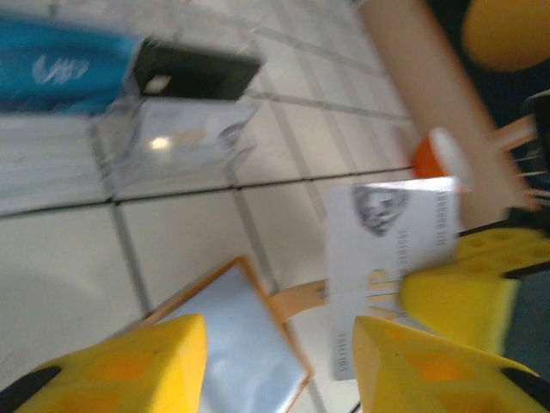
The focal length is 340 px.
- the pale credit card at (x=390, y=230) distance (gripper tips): 7 cm
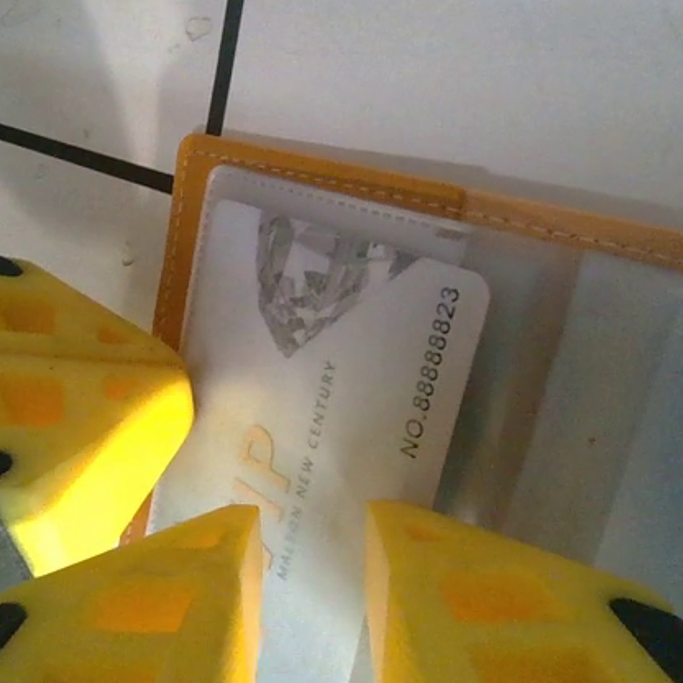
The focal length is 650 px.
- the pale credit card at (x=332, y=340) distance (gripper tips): 3 cm
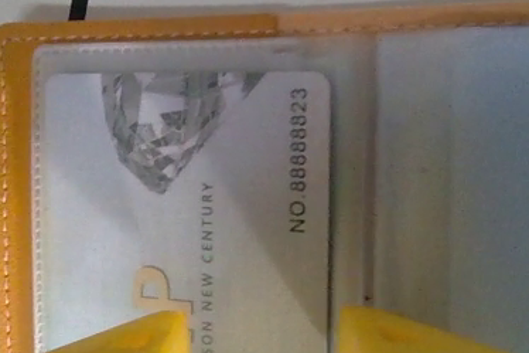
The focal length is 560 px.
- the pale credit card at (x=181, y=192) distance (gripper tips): 3 cm
